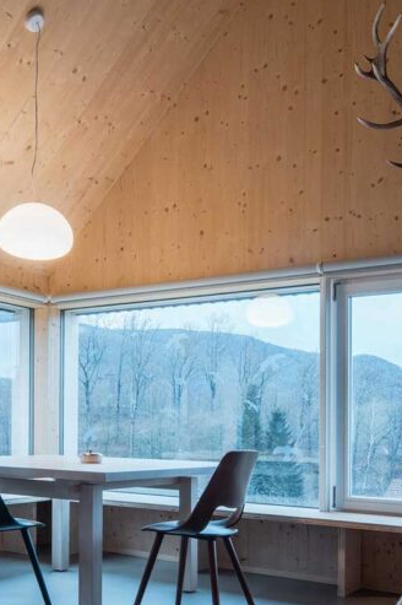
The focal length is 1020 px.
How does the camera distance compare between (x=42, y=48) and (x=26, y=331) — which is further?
(x=26, y=331)

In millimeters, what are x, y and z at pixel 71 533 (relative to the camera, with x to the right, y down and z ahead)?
(-829, 1450, 6628)

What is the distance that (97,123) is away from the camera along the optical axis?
623 centimetres

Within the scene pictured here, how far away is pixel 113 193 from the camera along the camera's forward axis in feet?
22.3

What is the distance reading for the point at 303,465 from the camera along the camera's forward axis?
19.9ft

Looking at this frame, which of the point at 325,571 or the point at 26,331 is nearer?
the point at 325,571

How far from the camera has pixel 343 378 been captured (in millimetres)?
5918

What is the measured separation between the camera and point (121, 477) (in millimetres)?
4605

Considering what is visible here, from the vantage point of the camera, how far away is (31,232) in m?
5.08

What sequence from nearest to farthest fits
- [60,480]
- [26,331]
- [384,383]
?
1. [60,480]
2. [384,383]
3. [26,331]

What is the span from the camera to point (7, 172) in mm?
6111

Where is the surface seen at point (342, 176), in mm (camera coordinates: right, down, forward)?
(795, -718, 5811)

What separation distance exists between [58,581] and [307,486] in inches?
58.9

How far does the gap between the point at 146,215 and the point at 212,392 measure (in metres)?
1.20

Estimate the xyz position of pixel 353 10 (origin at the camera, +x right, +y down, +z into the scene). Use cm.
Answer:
(87, -166, 577)

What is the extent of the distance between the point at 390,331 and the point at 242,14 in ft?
6.90

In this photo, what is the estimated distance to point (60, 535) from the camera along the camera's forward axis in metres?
6.16

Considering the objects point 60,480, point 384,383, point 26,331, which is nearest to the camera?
point 60,480

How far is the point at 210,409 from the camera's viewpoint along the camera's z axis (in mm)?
6541

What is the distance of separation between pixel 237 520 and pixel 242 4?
309 cm

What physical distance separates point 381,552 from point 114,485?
179cm

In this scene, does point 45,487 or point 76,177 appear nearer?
point 45,487

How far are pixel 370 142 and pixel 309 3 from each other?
940 millimetres
